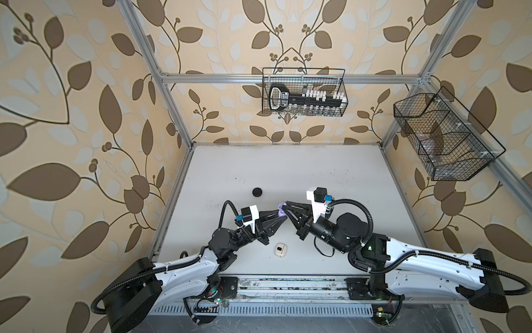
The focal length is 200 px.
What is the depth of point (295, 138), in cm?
123.8
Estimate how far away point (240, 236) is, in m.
0.608
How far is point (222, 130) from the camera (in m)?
1.187
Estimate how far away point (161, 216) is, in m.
0.990
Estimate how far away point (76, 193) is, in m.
0.558
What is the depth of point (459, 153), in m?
0.719
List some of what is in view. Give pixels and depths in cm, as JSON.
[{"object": "black round earbud case", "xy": [257, 192], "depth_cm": 101.0}, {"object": "aluminium base rail", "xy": [245, 287], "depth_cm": 76.1}, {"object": "black tool in basket", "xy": [279, 98], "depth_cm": 85.2}, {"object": "beige earbud case", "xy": [280, 250], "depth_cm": 81.8}]
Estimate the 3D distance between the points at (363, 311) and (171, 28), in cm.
126.6
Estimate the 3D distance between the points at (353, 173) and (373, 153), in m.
0.213
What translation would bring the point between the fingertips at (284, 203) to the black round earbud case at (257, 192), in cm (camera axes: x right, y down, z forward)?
-11.4, 1.8, 40.1
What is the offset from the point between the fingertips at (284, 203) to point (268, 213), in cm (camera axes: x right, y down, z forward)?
-4.7, 3.6, 2.5
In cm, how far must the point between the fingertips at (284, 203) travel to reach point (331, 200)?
15.1
